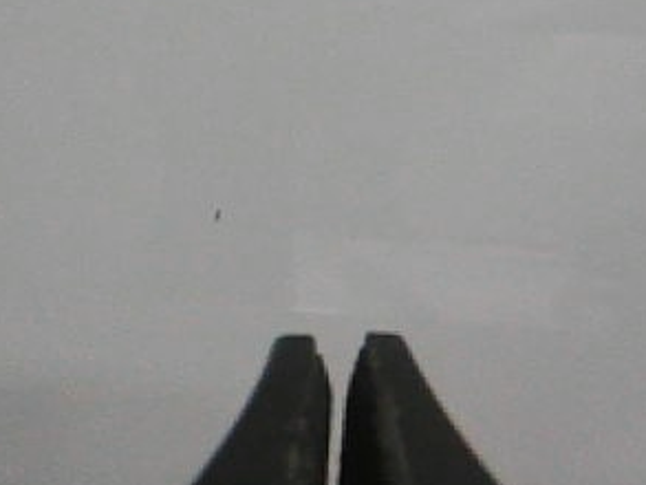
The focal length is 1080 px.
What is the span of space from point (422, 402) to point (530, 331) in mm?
159

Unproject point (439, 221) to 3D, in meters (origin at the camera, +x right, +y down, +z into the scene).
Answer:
(0.026, -0.005, 0.240)

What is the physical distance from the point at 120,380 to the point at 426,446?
169mm

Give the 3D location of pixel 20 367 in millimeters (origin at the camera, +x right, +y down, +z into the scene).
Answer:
(-67, 27, 248)

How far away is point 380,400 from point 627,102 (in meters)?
0.152

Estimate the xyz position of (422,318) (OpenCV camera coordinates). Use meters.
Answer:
(0.022, 0.017, 0.249)

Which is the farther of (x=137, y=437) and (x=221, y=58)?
(x=137, y=437)

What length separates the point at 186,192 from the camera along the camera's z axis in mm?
233

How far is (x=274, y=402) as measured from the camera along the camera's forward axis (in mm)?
98

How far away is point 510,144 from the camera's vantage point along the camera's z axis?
0.766ft

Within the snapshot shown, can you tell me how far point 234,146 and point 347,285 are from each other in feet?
0.135

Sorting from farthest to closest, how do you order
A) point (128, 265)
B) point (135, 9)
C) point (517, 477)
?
point (517, 477), point (128, 265), point (135, 9)

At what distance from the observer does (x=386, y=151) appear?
232 millimetres

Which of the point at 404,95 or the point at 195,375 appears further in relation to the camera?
the point at 195,375

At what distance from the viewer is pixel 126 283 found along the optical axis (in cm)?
24.1

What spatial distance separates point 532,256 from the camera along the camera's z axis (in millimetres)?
245

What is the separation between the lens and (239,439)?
92mm

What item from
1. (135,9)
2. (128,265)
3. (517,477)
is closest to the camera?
(135,9)

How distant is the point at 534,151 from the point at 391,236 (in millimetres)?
37

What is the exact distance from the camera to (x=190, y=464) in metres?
0.259

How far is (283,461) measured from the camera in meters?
0.089

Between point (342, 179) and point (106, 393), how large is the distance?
73mm
